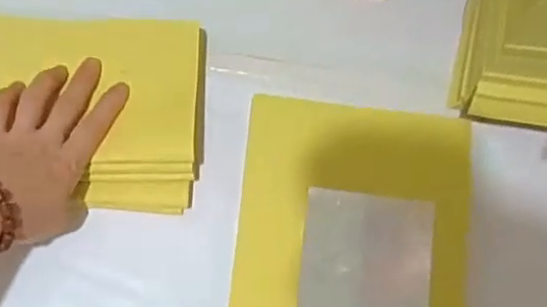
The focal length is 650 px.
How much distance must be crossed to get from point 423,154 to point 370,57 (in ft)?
0.341

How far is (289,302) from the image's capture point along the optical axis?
17.55 inches

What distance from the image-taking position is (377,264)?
463mm

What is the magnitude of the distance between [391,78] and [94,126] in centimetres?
24.1

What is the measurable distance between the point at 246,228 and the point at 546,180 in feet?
0.763

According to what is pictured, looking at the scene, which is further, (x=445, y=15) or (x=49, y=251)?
(x=445, y=15)

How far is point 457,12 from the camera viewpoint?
55.5cm

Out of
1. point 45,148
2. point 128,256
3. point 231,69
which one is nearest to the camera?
point 45,148

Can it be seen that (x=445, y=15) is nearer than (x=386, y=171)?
No

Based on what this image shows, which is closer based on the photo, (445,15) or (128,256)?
(128,256)

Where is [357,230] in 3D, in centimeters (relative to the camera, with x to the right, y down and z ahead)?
(5.9, 5.5, 47.0)

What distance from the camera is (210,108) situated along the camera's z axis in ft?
1.712

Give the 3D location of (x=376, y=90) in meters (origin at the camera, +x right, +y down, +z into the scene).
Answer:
(0.081, -0.049, 0.536)

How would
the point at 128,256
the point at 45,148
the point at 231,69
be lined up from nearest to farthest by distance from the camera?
the point at 45,148 < the point at 128,256 < the point at 231,69

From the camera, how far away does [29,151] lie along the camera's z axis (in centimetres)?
42.2

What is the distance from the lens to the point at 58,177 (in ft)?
1.378

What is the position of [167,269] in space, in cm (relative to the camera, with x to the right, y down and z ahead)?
(-8.0, 8.7, 47.9)

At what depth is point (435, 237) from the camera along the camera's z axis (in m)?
0.473

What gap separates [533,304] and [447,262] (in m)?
0.093

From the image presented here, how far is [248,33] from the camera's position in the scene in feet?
1.784

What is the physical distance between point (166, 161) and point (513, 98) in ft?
0.800

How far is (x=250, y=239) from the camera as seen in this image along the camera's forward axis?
463 mm

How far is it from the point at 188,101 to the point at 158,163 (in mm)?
50
